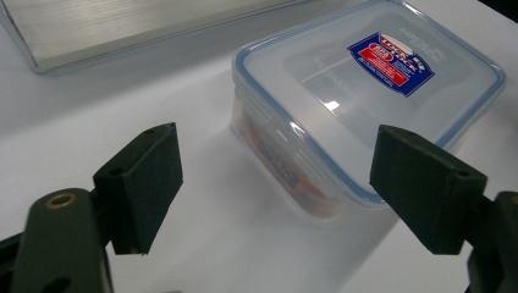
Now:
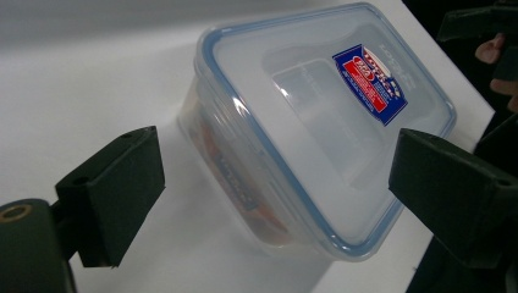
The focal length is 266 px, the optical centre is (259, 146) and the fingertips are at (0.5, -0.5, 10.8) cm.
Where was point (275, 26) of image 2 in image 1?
[294, 35]
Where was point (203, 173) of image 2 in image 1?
[254, 164]
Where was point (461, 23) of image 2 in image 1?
out of view
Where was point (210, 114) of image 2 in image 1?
[248, 109]
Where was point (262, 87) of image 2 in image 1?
[284, 82]
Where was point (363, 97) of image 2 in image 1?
[381, 75]
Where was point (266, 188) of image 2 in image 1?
[298, 158]
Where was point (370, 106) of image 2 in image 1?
[389, 82]
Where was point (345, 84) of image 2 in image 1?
[362, 69]
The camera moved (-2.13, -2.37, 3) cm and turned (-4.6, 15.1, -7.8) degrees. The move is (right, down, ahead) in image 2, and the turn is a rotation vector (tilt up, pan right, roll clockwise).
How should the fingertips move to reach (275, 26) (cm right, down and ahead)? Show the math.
Same point in image 1: (294, 35)
Lens distortion: small
Corrected for the turn = (294, 35) rotated by (4.6, -15.1, 7.8) degrees = (240, 11)
Parallax in x = 240 - 275 = -35 px
Pixels from centre = 240 - 259 = -19 px
Depth = (focal length · move right - pixels from centre · move ahead) / parallax = (266 · (-2.13) - (-19) · 3) / (-35) = (-566.58 - (-57)) / (-35) = -509.58 / (-35) = 14.6 cm
Right of the camera = (x - centre x) · depth / focal length = (275 - 259) · 14.6 / 266 = 0.9 cm
Down from the camera = (y - centre y) · depth / focal length = (26 - 146) · 14.6 / 266 = -6.6 cm
From the fingertips = (right, down, depth) - fingertips = (0.9, -6.6, 14.6) - (0.5, -0.5, 10.8) = (0.4, -6.1, 3.8) cm
Is that point where the fingertips would close? no
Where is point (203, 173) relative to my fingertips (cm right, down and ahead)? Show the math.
Same point in image 1: (254, 164)
Lens distortion: small
Corrected for the turn = (254, 164) rotated by (4.6, -15.1, 7.8) degrees = (181, 137)
Parallax in y = 137 - 173 = -36 px
Pixels from centre = 137 - 146 = -9 px
Depth = (focal length · move down - pixels from centre · move ahead) / parallax = (266 · (-2.37) - (-9) · 3) / (-36) = (-630.42 - (-27)) / (-36) = -603.42 / (-36) = 16.8 cm
Right of the camera = (x - centre x) · depth / focal length = (203 - 259) · 16.8 / 266 = -3.5 cm
Down from the camera = (y - centre y) · depth / focal length = (173 - 146) · 16.8 / 266 = 1.7 cm
From the fingertips = (right, down, depth) - fingertips = (-3.5, 1.7, 16.8) - (0.5, -0.5, 10.8) = (-4.0, 2.2, 6.0) cm
Is that point where the fingertips would close? no
